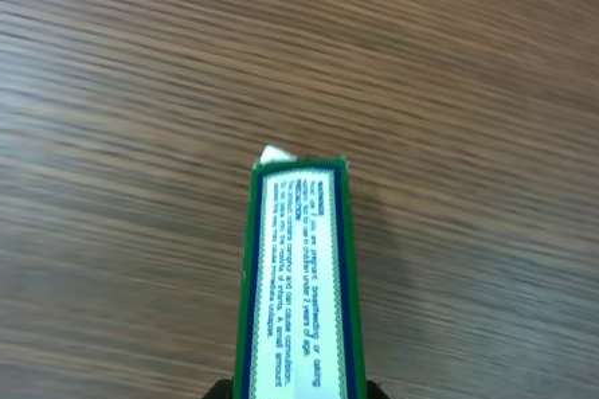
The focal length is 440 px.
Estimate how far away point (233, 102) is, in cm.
13.3
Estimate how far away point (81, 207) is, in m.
0.131
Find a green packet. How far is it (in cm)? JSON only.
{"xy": [298, 391], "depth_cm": 7.9}
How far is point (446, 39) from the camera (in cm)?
13.8
